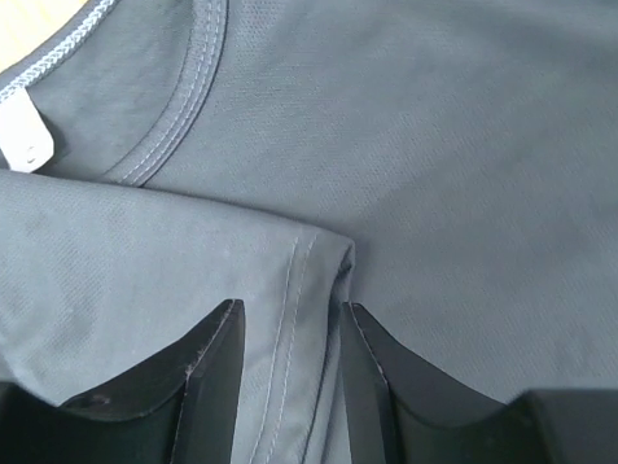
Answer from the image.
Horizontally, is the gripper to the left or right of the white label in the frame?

Right.

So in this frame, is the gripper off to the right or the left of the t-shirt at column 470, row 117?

Left.

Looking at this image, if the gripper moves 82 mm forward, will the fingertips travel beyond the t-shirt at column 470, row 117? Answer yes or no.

Yes.

